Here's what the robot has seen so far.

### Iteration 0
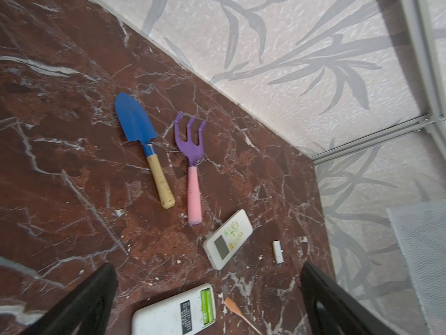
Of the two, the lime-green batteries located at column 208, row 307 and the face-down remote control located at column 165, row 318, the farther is the lime-green batteries.

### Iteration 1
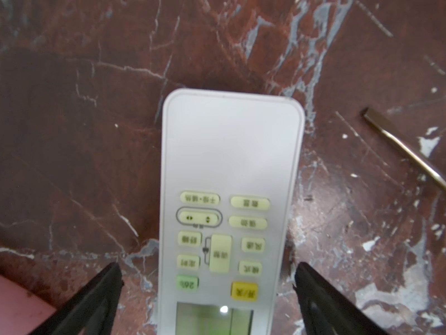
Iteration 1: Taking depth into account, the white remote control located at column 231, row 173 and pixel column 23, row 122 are 10.5 cm apart.

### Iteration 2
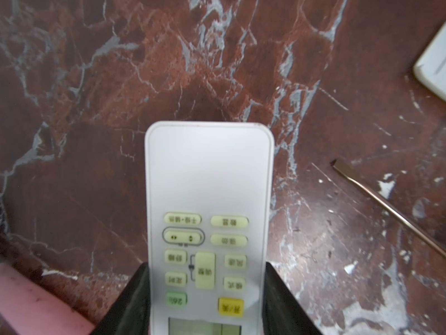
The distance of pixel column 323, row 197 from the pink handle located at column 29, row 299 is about 19.6 cm.
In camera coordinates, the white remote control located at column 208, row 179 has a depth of 7.9 cm.
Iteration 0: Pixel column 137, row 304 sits 25.3 cm from the camera.
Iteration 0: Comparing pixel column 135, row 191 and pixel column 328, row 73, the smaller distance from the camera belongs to pixel column 135, row 191.
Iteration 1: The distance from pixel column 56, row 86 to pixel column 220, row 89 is 7.8 cm.
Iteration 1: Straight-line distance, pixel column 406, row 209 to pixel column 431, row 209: 1.2 cm.
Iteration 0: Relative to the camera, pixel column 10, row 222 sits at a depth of 19.0 cm.
